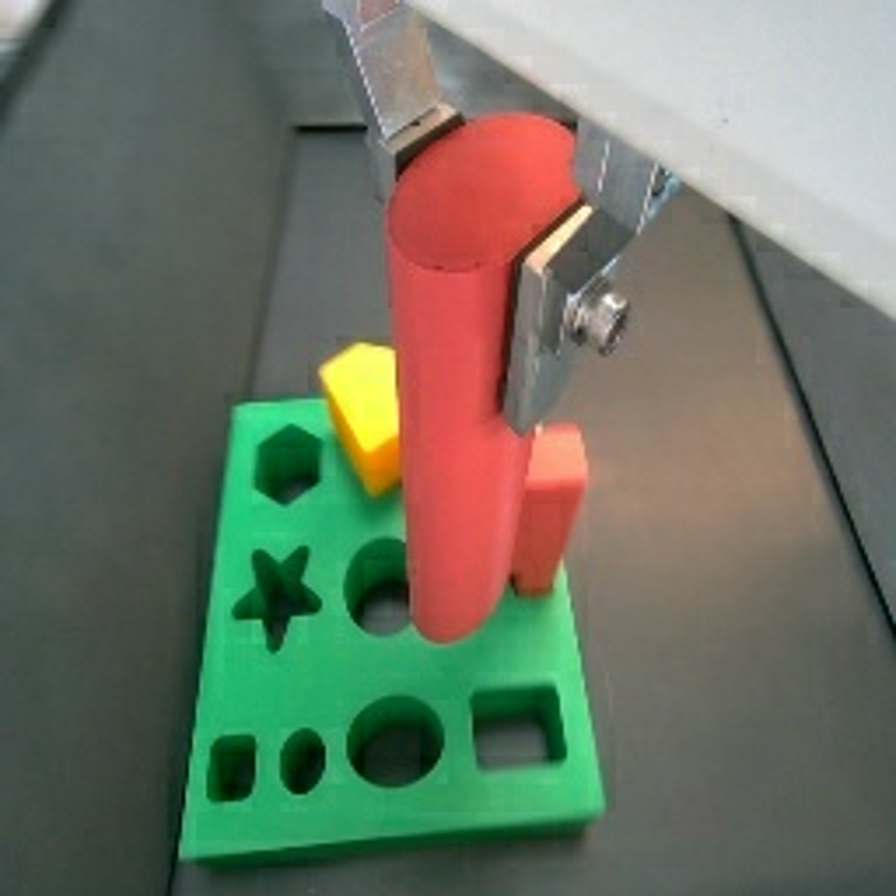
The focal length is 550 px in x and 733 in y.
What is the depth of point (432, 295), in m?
0.122
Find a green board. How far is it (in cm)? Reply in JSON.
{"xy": [334, 827], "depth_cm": 29.4}
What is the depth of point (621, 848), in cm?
33.5
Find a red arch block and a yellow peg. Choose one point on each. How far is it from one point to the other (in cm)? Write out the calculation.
Red arch block: at (551, 509), depth ≈ 28.5 cm
Yellow peg: at (365, 414), depth ≈ 35.2 cm
Difference across the image ≈ 11.2 cm
Depth difference = 35.2 − 28.5 = 6.7 cm
Total distance = √(difference across the image² + depth difference²) = √(11.2² + 6.7²) = 13.1 cm
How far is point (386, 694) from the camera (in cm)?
32.5
